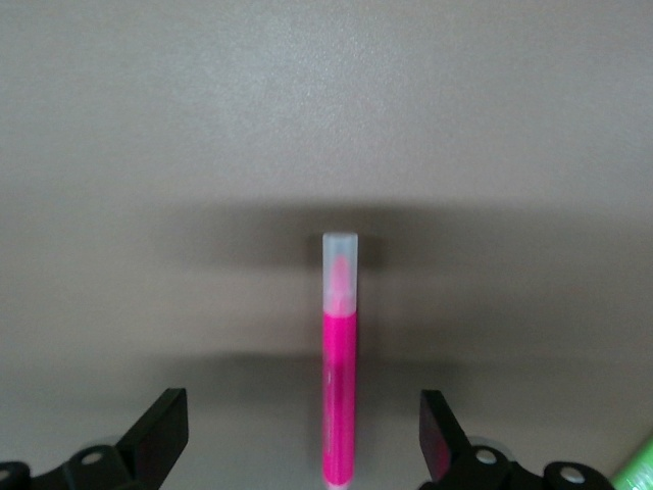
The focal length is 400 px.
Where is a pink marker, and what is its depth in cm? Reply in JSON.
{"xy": [340, 393], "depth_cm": 18.6}
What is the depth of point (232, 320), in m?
0.186
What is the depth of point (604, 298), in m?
0.181
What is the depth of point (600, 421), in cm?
19.6
